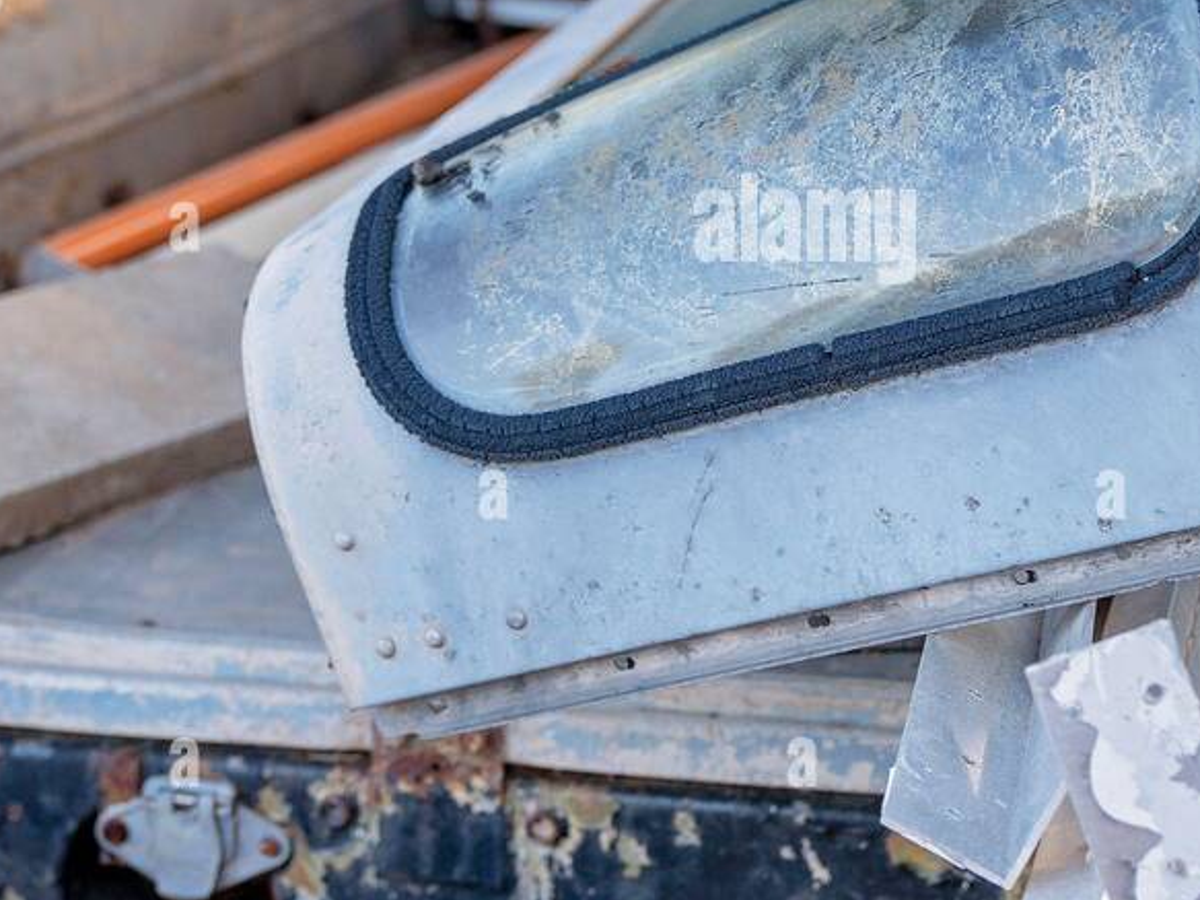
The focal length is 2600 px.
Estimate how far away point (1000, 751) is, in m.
1.54
